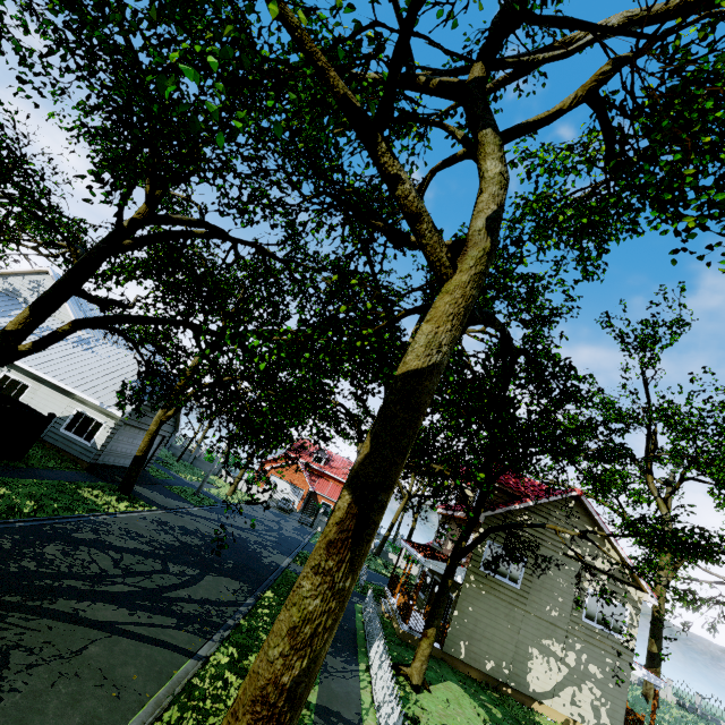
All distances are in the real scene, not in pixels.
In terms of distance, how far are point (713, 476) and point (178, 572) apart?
42032 millimetres

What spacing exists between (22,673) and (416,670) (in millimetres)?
11036

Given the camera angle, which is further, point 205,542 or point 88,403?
point 88,403

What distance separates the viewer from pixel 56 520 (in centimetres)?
1205

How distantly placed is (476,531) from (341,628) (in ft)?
25.6

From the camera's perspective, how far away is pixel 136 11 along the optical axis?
6445 millimetres

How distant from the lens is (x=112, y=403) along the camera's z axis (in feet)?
65.0

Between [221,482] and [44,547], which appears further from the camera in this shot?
[221,482]

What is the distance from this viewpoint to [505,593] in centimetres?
1697

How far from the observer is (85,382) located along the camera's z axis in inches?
809

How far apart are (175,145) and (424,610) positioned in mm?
24353

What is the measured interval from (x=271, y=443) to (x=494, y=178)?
8738 millimetres

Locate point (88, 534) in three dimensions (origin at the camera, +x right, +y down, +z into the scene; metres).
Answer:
(-9.19, 5.76, 12.17)

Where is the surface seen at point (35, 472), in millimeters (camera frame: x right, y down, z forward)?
(-13552, 4580, 15031)

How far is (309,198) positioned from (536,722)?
20.4m

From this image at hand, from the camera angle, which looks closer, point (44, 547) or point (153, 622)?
point (153, 622)

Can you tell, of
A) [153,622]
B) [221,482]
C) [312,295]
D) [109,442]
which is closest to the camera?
[153,622]

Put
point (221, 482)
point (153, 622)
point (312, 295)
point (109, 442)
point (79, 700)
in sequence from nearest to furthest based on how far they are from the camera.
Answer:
point (79, 700)
point (153, 622)
point (312, 295)
point (109, 442)
point (221, 482)

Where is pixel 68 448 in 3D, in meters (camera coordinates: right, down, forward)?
(-15.62, 4.55, 19.27)

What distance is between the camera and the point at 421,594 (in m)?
22.3

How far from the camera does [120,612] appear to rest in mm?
8828

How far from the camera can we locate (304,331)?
904cm

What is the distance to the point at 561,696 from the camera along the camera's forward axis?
51.5ft
